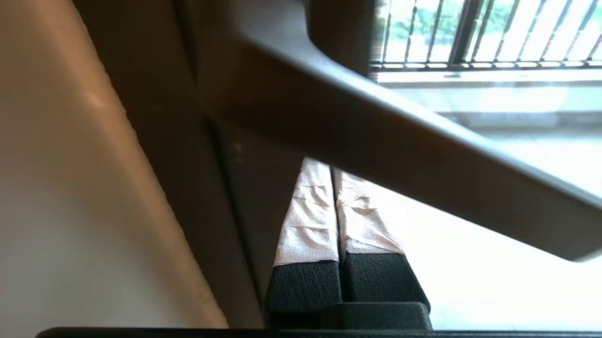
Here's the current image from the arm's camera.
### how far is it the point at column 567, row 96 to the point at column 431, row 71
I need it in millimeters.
Around 801 mm.

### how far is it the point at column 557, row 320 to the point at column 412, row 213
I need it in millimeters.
Around 603 mm.

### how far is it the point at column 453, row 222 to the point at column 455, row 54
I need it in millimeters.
Around 1047 mm.

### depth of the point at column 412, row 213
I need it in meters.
It's roughly 1.377 m from the lens.

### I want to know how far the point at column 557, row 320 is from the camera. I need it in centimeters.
Roughly 102.1 cm from the viewpoint.

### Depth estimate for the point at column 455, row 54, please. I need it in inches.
Somewhere near 69.3 in.

